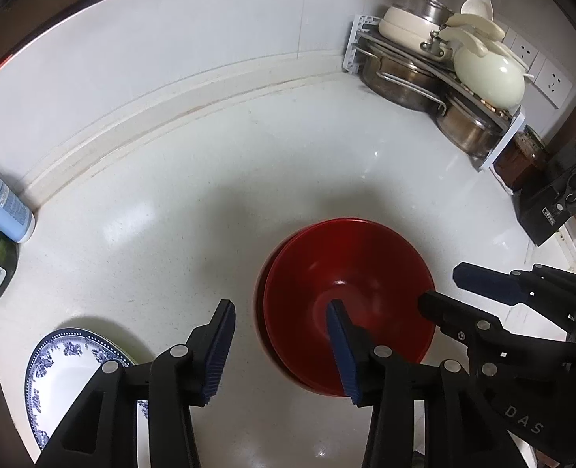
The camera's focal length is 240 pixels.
Seen from the camera, the white bench at 189,196 lies at a depth of 0.263 meters.
Seen from the camera, the spot at pixel 332,449 lies at a depth of 0.150 meters.
Seen from the camera, the spot at pixel 190,99 lies at a depth of 0.328 meters.
Seen from the camera, the spot at pixel 237,286 lies at a depth of 0.219 meters.
Seen from the camera, the spot at pixel 164,242 lies at a depth of 0.233 meters.
